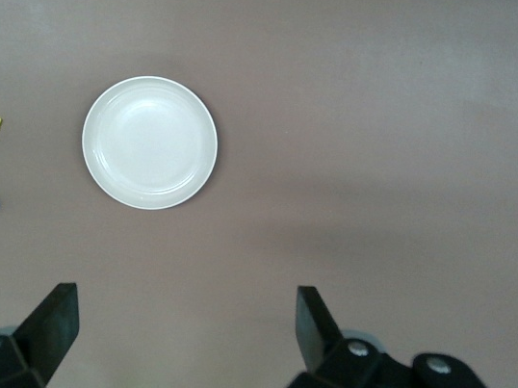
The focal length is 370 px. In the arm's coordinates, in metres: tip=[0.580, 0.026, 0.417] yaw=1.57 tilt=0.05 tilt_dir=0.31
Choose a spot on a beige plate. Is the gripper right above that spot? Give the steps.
Beige plate: pixel (149, 142)
Spot straight below the gripper: (201, 155)
Gap right in the image ≈ -0.079 m
Gap up in the image ≈ 0.020 m
Image right, in the arm's axes = (cos(yaw), sin(yaw)) = (cos(1.57), sin(1.57)) = (0.001, 1.000)
Image up, in the arm's axes = (-sin(yaw), cos(yaw)) = (-1.000, 0.001)
Move = gap right · image right + gap up · image up = -0.079 · (0.001, 1.000) + 0.020 · (-1.000, 0.001) = (-0.020, -0.079) m
Goal = tip + move = (0.580, 0.026) + (-0.020, -0.079) = (0.560, -0.053) m
Distance to move = √((-0.020)² + (-0.079)²) = 0.081 m
Lined up (within 0.02 m)? 0.081 ≥ 0.02, so no
